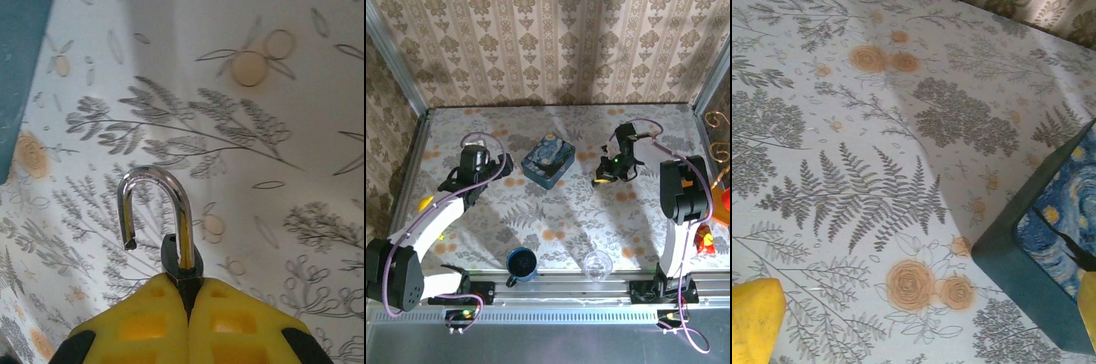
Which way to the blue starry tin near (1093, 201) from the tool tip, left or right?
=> The lateral correction needed for the blue starry tin near (1093, 201) is to the right.
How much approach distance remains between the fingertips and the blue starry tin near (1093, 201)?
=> The fingertips would come level with the blue starry tin near (1093, 201) after a forward move of 133 millimetres.
